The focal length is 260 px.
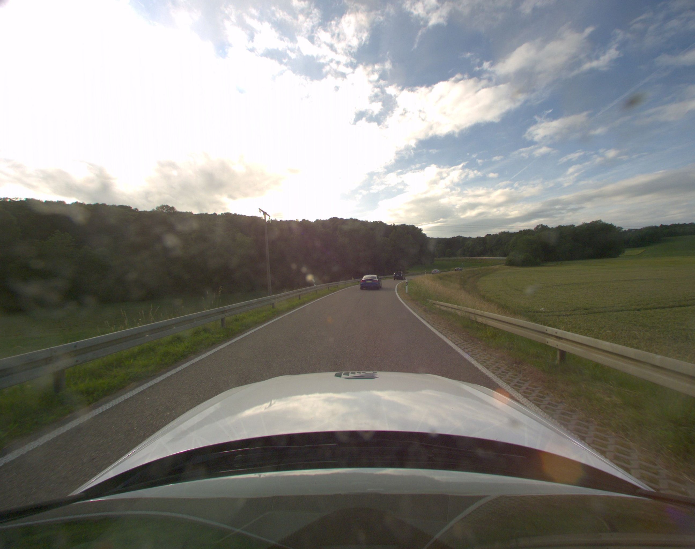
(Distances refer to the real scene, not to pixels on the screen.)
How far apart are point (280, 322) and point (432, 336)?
4679mm

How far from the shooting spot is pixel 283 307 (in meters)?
11.5

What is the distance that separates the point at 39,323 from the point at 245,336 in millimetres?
66968

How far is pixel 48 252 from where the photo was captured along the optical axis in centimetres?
7151

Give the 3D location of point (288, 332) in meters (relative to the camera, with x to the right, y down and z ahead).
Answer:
(-1.68, 1.55, 6.90)

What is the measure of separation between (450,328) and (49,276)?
105 metres

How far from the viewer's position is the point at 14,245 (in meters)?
76.8

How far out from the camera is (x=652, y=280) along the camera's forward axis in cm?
4614

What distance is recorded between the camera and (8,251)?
76.3 metres

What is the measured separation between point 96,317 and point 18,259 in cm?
5637

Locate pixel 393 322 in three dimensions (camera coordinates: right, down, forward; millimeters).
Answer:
(1288, 1538, 8223)

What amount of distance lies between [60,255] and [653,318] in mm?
121489

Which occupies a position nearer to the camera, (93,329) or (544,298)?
(544,298)

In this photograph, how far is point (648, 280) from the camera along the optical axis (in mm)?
46178

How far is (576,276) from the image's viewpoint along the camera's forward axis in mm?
62284

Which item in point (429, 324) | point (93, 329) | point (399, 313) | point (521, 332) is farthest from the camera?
point (93, 329)

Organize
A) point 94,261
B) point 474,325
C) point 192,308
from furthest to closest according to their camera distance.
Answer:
point 94,261 > point 192,308 > point 474,325

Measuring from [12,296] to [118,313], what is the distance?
142ft

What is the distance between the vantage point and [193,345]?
5441mm

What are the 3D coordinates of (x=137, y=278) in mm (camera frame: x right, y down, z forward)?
(-64746, 1655, 78526)

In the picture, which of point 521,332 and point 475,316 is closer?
point 521,332

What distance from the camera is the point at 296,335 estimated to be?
650cm

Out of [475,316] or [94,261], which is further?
[94,261]
